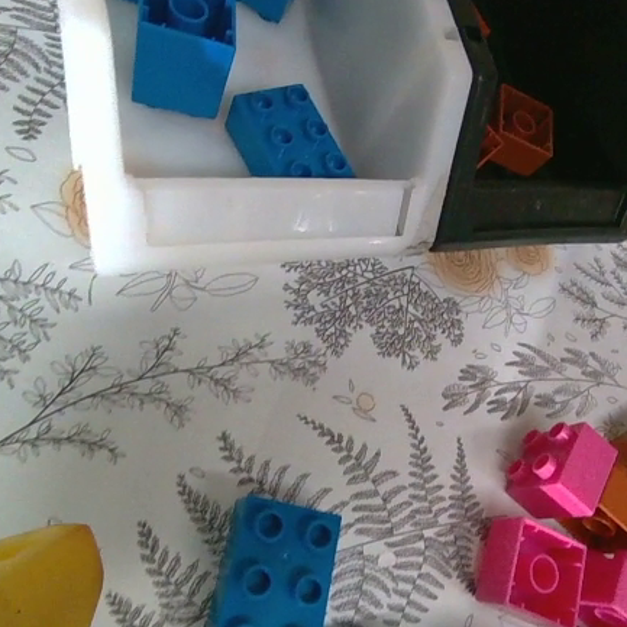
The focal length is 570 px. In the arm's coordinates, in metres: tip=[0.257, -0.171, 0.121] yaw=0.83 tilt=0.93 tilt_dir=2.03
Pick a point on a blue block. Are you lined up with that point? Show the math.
Blue block: pixel (184, 47)
Going straight down, the gripper lands at: (251, 561)
Offset right in the picture ~ -0.040 m
Offset up in the picture ~ 0.162 m
Picture right, in the arm's axes = (cos(yaw), sin(yaw)) = (cos(0.83), sin(0.83)) = (0.675, 0.738)
Picture up, in the arm's axes = (-sin(yaw), cos(yaw)) = (-0.738, 0.675)
Move = offset right * picture right + offset up * picture up = -0.040 * (0.675, 0.738) + 0.162 * (-0.738, 0.675) = (-0.147, 0.080) m
New position = tip + move = (0.257, -0.171) + (-0.147, 0.080) = (0.110, -0.091) m
Length of the move = sqrt((-0.147)**2 + 0.080**2) = 0.167 m
Lined up (within 0.02 m)? 0.167 >= 0.02, so no
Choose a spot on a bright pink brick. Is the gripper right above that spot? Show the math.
Bright pink brick: pixel (558, 478)
Going straight down, the gripper lands at: (251, 561)
Offset right in the picture ~ 0.111 m
Offset up in the picture ~ 0.028 m
Picture right, in the arm's axes = (cos(yaw), sin(yaw)) = (cos(0.83), sin(0.83)) = (0.675, 0.738)
Picture up, in the arm's axes = (-sin(yaw), cos(yaw)) = (-0.738, 0.675)
Move = offset right * picture right + offset up * picture up = 0.111 * (0.675, 0.738) + 0.028 * (-0.738, 0.675) = (0.054, 0.101) m
New position = tip + move = (0.257, -0.171) + (0.054, 0.101) = (0.311, -0.070) m
Length of the move = sqrt(0.054**2 + 0.101**2) = 0.115 m
Lined up (within 0.02 m)? 0.115 >= 0.02, so no
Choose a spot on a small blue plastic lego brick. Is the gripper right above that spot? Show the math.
Small blue plastic lego brick: pixel (265, 623)
Going straight down, the gripper lands at: (251, 561)
Offset right in the picture ~ 0.006 m
Offset up in the picture ~ -0.017 m
Picture right, in the arm's axes = (cos(yaw), sin(yaw)) = (cos(0.83), sin(0.83)) = (0.675, 0.738)
Picture up, in the arm's axes = (-sin(yaw), cos(yaw)) = (-0.738, 0.675)
Move = offset right * picture right + offset up * picture up = 0.006 * (0.675, 0.738) + (-0.017) * (-0.738, 0.675) = (0.017, -0.007) m
New position = tip + move = (0.257, -0.171) + (0.017, -0.007) = (0.274, -0.178) m
Length of the move = sqrt(0.017**2 + (-0.007)**2) = 0.018 m
Lined up (within 0.02 m)? 0.018 < 0.02, so yes
